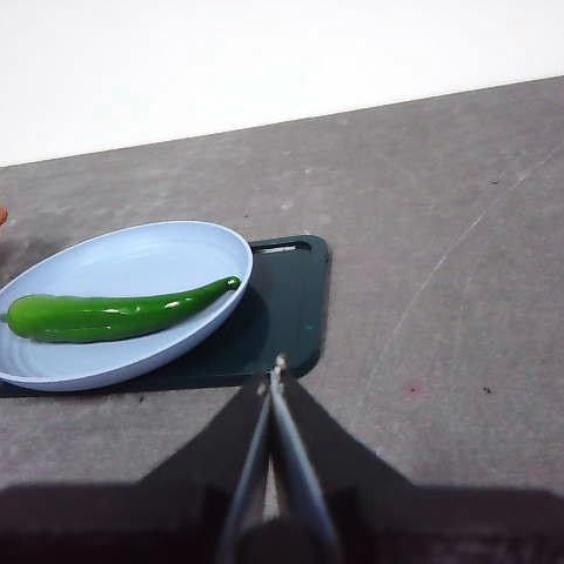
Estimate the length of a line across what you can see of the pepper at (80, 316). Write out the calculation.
True size: about 13.7 cm
Edge pixels: (8, 323), (209, 305)
Apparent size = sqrt((209 - 8)^2 + (323 - 305)^2) = 202 px
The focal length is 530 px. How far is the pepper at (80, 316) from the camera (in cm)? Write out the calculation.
Distance from the camera = focal length * true size / apparent size = 530 * 13.7 / 202 = 35.9 cm
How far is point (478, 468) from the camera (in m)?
0.24
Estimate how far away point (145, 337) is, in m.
0.36
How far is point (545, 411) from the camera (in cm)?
25.7
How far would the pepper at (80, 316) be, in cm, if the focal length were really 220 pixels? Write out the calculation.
Distance from the camera = focal length * true size / apparent size = 220 * 13.7 / 202 = 14.9 cm
